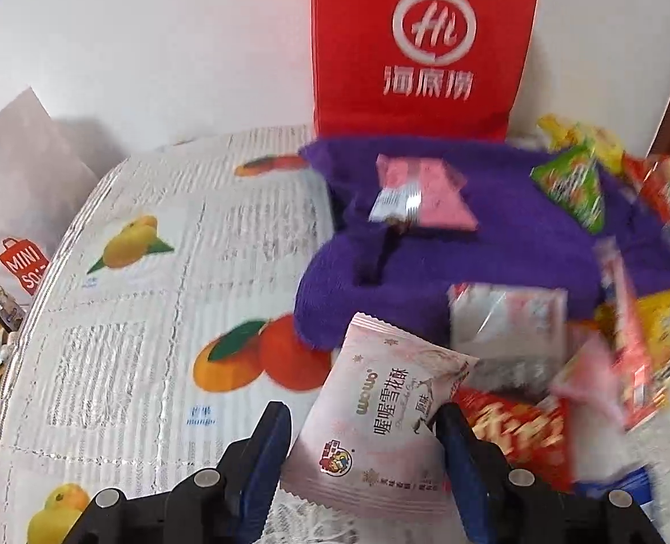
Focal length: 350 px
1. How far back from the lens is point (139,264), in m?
0.257 m
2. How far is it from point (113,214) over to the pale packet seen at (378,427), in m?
0.349 m
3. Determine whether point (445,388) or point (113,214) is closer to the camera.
point (445,388)
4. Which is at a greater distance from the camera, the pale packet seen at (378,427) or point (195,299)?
point (195,299)
